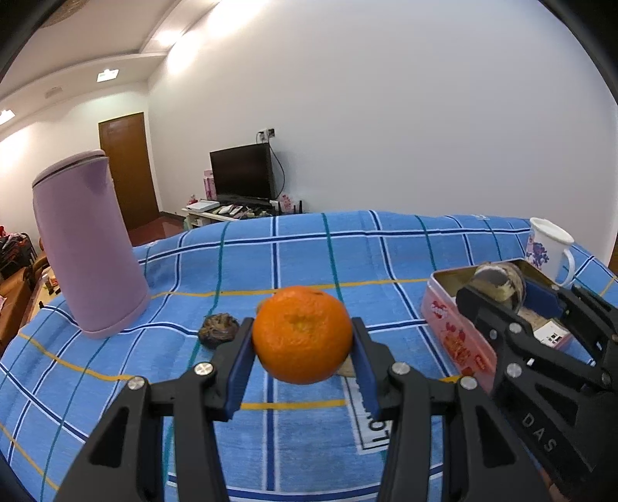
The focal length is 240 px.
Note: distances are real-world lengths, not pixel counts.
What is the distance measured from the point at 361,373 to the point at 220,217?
6.252ft

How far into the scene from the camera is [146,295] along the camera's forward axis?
289 mm

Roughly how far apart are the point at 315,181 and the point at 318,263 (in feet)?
4.533

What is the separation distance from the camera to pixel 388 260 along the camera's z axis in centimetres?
32.4

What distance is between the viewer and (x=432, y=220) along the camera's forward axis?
1.142 feet

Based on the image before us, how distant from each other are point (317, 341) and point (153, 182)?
4.621 m

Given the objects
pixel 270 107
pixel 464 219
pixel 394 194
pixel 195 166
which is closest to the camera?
pixel 464 219

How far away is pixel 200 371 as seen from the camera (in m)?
0.074

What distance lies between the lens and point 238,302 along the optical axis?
285mm

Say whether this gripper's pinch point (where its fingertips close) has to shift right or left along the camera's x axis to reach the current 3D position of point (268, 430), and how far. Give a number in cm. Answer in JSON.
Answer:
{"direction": "left", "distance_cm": 2.5}

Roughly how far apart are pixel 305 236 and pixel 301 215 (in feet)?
0.161

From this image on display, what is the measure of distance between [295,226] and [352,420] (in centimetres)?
27.4

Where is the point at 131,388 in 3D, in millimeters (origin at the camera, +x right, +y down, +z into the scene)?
(-60, 43, 58)

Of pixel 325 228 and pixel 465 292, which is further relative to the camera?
pixel 325 228

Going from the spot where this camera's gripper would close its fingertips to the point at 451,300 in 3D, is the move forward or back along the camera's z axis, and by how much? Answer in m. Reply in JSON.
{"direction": "forward", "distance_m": 0.057}

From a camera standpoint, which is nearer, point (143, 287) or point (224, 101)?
point (143, 287)

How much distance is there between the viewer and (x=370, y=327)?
23.6 centimetres

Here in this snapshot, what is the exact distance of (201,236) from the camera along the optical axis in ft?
1.151

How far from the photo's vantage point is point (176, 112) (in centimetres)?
232.3

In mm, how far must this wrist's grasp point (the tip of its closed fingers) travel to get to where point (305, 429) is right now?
88

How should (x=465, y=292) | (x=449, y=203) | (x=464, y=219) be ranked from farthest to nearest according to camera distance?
1. (x=449, y=203)
2. (x=464, y=219)
3. (x=465, y=292)

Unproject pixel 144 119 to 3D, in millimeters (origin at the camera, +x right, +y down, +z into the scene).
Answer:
(-2825, -2578, 2907)

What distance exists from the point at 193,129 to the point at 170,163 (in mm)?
958

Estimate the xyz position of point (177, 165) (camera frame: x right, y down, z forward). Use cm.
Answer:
(-174.5, -138.5, 276.4)

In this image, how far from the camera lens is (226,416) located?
0.206 ft

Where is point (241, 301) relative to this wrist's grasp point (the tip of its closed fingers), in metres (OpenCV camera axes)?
(-0.076, 0.012, 0.156)

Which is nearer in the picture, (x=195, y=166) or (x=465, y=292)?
(x=465, y=292)
